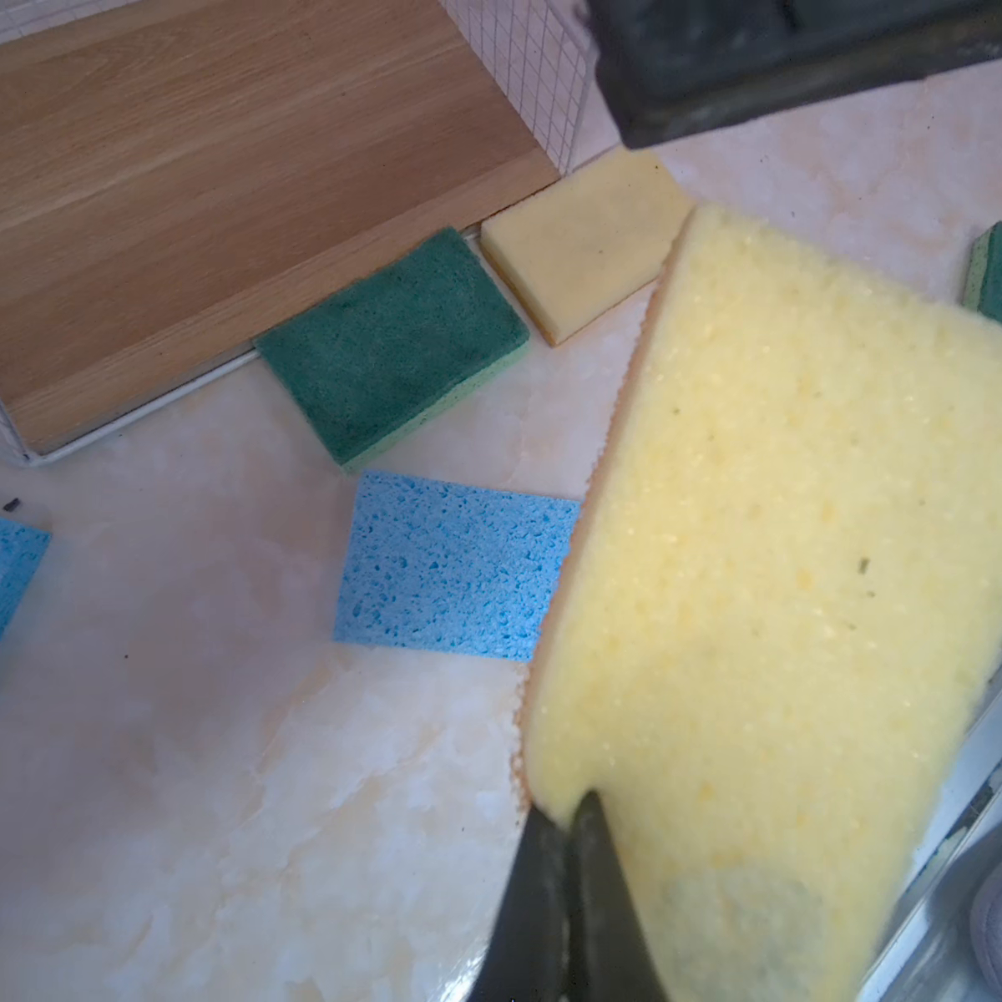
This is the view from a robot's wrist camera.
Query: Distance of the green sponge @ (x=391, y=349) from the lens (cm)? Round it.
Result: 27 centimetres.
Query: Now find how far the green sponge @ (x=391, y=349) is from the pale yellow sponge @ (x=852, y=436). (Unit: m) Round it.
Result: 0.24 metres.
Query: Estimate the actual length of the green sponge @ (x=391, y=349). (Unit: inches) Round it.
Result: 4 inches.
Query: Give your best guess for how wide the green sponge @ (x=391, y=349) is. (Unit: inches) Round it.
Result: 3 inches.
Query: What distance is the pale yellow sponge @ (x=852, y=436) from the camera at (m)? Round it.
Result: 0.08 metres.
